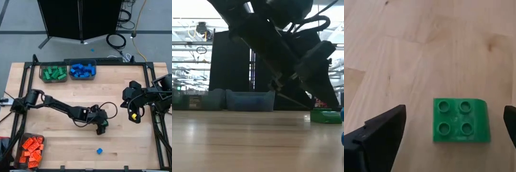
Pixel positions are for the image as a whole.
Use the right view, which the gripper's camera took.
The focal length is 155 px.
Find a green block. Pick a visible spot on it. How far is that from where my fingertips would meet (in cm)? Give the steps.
Where the fingertips would meet: pixel (455, 114), depth ≈ 11.0 cm
Green block: pixel (460, 121), depth ≈ 11.6 cm
Ahead = object depth − fingertip depth = 11.6 − 11.0 = 0.6 cm
Right of the fingertips ≈ 0.5 cm
Down from the fingertips ≈ 0.6 cm
Distance = √(ahead² + right² + down²) = √(0.6² + 0.5² + 0.6²) = 1.0 cm
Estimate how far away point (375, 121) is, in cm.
8.0
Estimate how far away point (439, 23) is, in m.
0.17
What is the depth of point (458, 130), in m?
0.11
